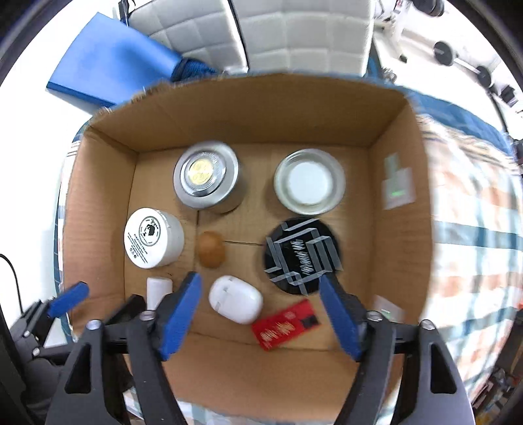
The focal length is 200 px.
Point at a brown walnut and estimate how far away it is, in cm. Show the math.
Location: (210, 248)
Endpoints: (210, 230), (210, 268)
Apparent span = 268 - 230 = 38 px
Real span ≈ 4.1 cm
Distance from the camera = focal length × real span / apparent span = 200 × 4.1 / 38 = 21.6 cm
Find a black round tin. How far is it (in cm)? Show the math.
Location: (302, 254)
Endpoints: (272, 282), (329, 228)
Apparent span = √((329 - 272)² + (282 - 228)²) = 79 px
Real span ≈ 6.9 cm
Distance from the camera = focal length × real span / apparent span = 200 × 6.9 / 79 = 17.5 cm
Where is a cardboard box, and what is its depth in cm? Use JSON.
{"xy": [98, 209], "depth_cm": 18.9}
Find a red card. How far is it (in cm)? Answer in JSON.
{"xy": [285, 326], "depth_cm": 18.5}
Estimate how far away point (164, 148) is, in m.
0.236
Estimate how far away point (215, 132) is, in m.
0.204
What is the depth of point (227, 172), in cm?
16.8
